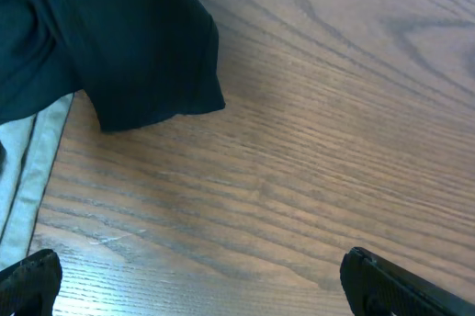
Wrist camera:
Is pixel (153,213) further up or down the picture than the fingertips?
up
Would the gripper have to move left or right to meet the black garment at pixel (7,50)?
left
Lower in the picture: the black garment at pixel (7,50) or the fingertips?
the fingertips
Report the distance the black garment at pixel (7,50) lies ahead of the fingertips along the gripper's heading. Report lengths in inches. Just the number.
4.3
